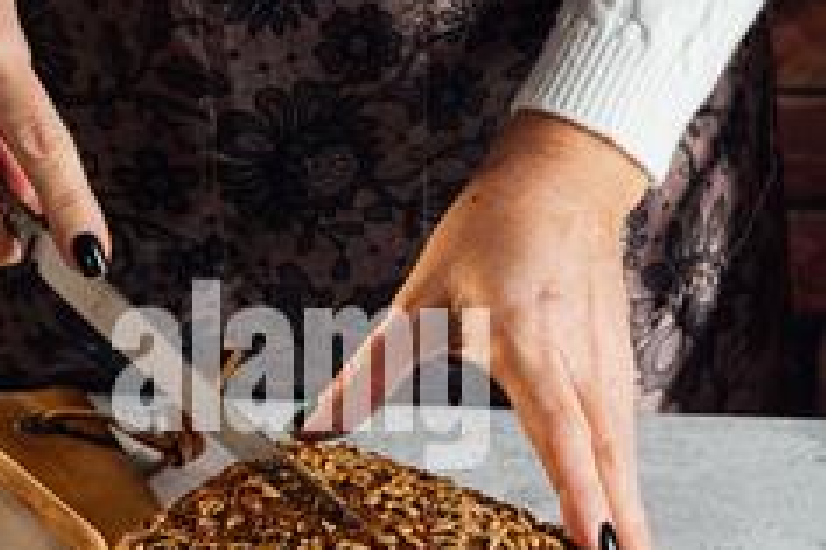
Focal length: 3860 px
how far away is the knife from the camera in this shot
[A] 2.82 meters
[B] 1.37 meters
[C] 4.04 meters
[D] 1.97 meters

[B] 1.37 meters

